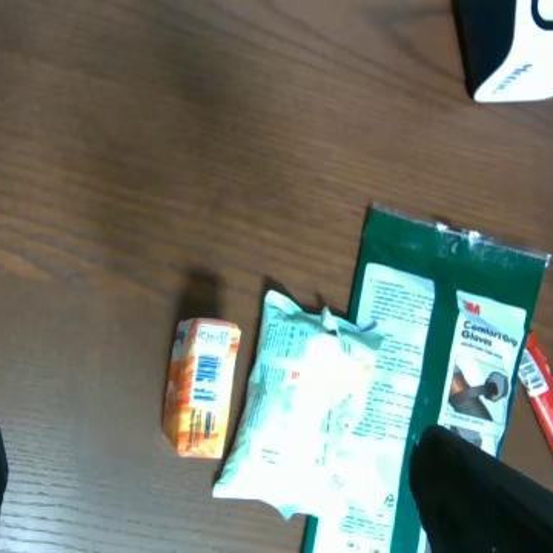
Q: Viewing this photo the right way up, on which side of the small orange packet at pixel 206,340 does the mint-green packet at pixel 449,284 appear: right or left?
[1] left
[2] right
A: [2]
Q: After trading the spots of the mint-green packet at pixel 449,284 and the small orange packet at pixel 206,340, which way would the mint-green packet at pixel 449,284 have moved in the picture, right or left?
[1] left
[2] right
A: [1]
